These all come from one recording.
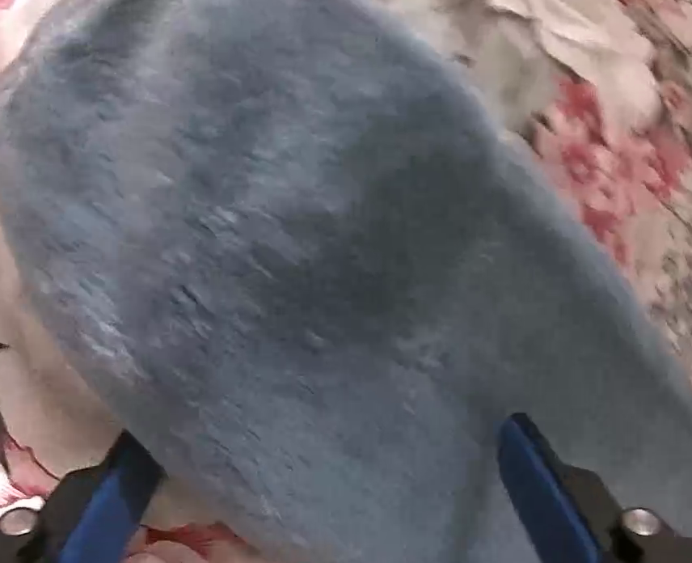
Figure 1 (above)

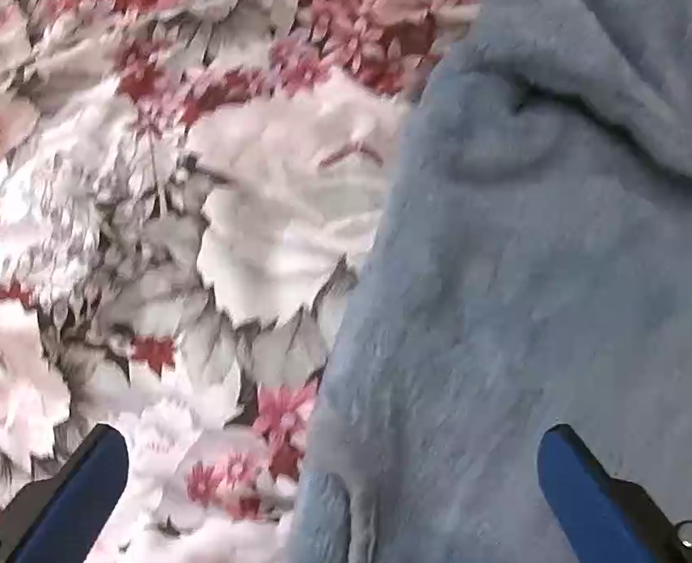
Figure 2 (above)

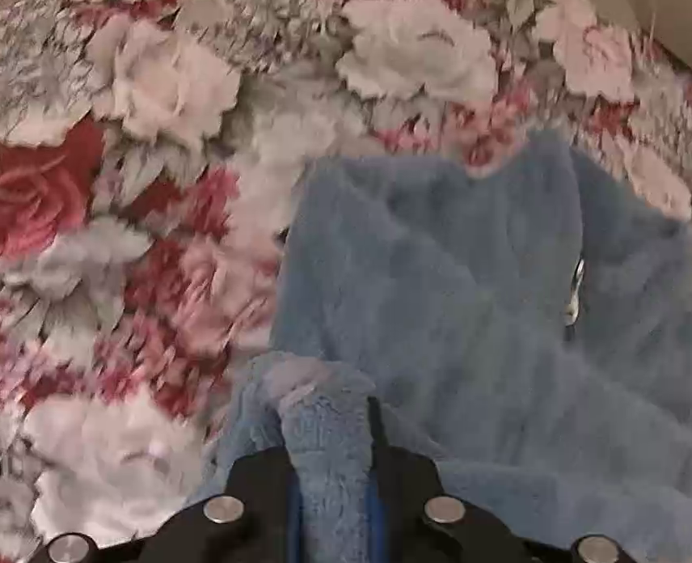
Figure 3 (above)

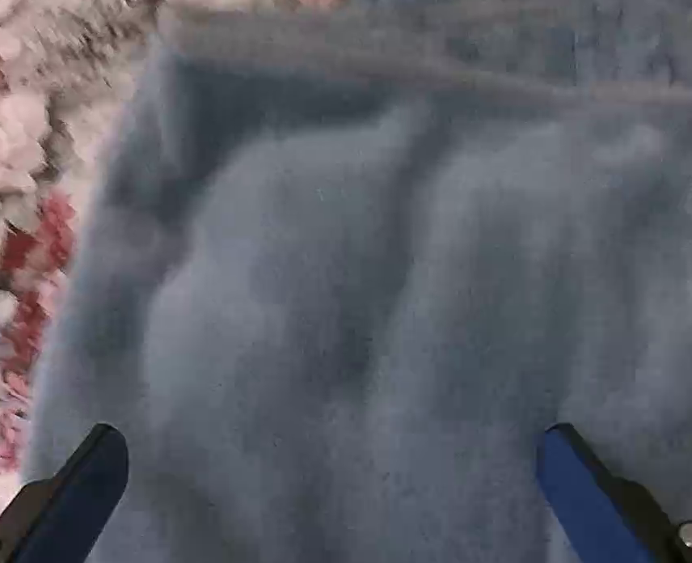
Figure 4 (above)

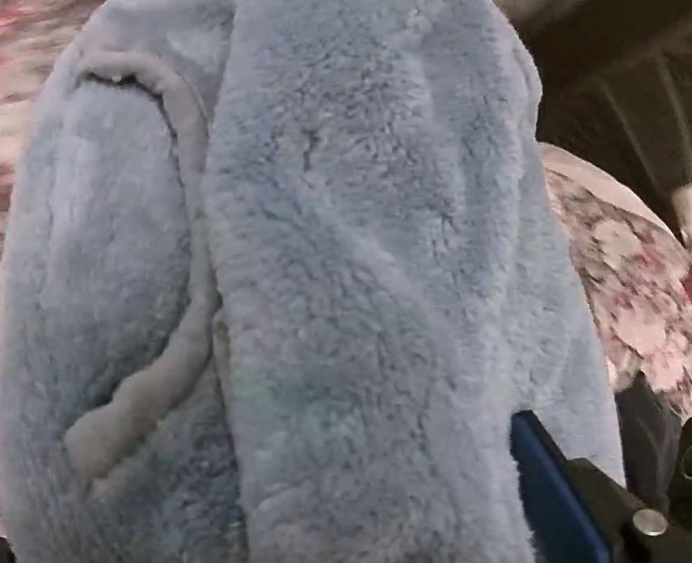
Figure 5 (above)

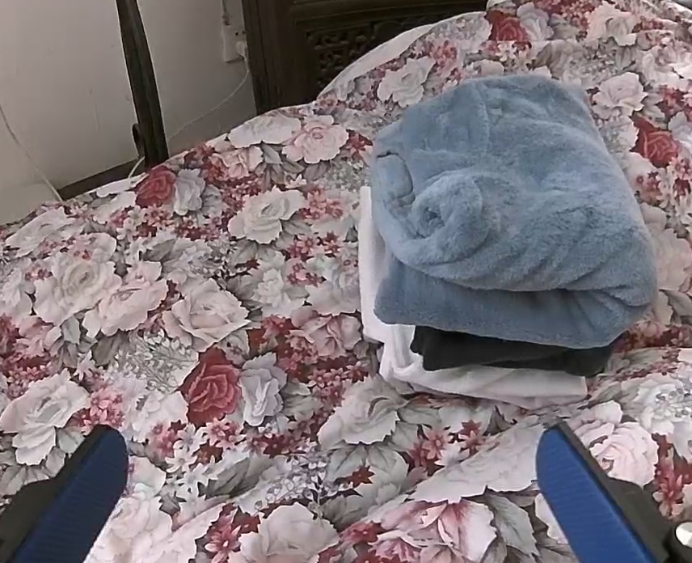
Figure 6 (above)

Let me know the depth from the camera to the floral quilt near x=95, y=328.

47.5 cm.

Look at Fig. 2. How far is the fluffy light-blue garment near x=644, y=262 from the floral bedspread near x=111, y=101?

20.0 cm.

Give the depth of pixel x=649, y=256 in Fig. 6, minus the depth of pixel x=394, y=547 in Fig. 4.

14.7 cm.

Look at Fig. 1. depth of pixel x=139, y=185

9.0 cm.

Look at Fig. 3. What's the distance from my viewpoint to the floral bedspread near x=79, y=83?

20.5 cm.

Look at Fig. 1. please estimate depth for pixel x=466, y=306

10.9 cm.

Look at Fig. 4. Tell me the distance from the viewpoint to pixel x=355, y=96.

14.0 cm.

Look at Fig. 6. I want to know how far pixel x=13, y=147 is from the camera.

80.3 cm.

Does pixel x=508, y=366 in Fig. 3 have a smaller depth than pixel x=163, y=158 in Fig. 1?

No.

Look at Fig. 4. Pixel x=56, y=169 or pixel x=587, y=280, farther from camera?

Pixel x=56, y=169.

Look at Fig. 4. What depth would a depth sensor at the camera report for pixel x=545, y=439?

10.6 cm.

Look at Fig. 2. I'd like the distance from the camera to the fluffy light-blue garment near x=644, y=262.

12.9 cm.

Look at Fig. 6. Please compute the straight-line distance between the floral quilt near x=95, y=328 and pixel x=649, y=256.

50.0 cm.

